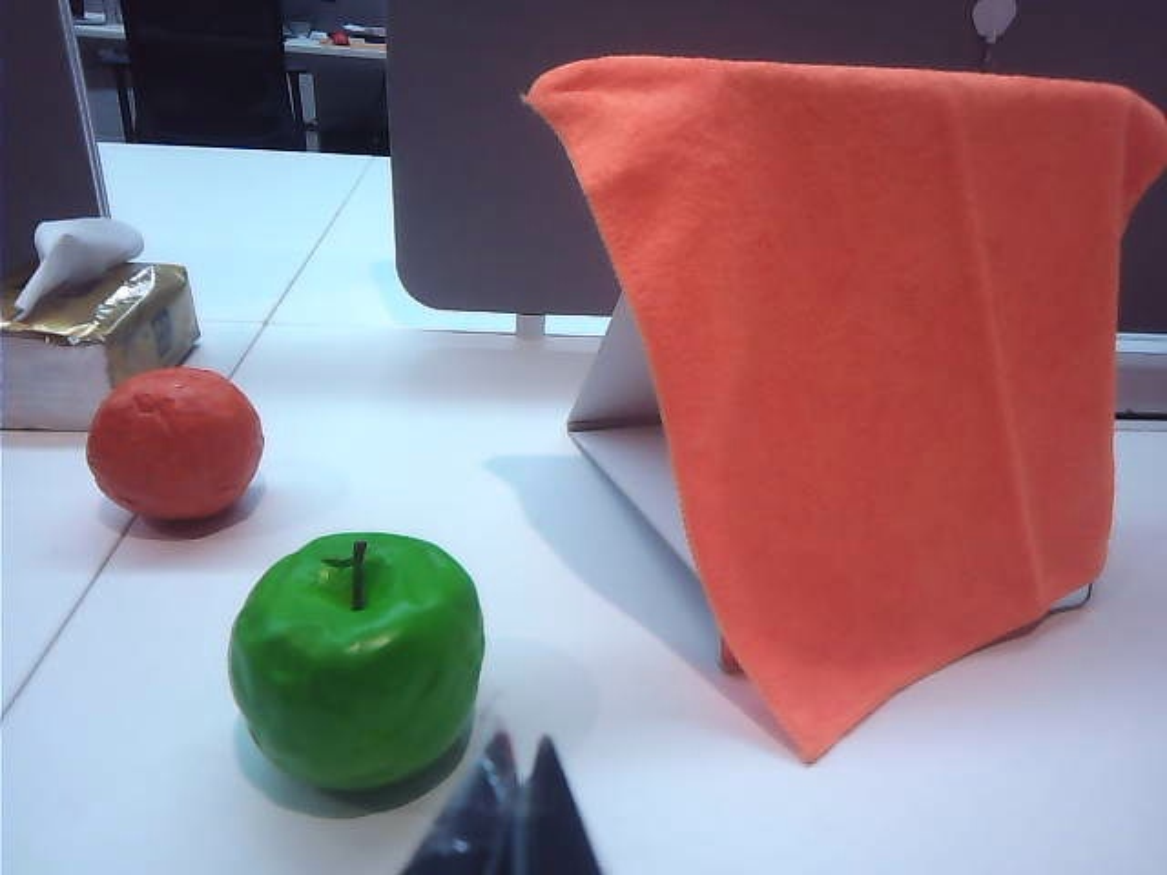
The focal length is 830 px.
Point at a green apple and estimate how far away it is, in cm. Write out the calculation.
Position in the image: (358, 662)
Edge pixels: (228, 643), (478, 686)
Span in the image = √((478 - 228)² + (686 - 643)²) = 254 px
True span ≈ 7.8 cm
Distance = focal length × true span / span in the image = 830 × 7.8 / 254 = 25.5 cm
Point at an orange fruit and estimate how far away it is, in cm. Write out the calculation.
Position in the image: (175, 443)
Edge pixels: (175, 367), (175, 522)
Span in the image = 522 - 367 = 155 px
True span ≈ 7.1 cm
Distance = focal length × true span / span in the image = 830 × 7.1 / 155 = 38.0 cm
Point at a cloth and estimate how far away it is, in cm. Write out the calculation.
Position in the image: (876, 365)
Edge pixels: (814, 761), (849, 67)
Span in the image = √((849 - 814)² + (761 - 67)²) = 695 px
True span ≈ 25.6 cm
Distance = focal length × true span / span in the image = 830 × 25.6 / 695 = 30.6 cm
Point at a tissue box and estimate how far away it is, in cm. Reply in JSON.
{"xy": [101, 330], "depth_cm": 45.1}
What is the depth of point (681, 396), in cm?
29.6
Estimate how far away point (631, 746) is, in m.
0.302
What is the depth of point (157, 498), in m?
0.370
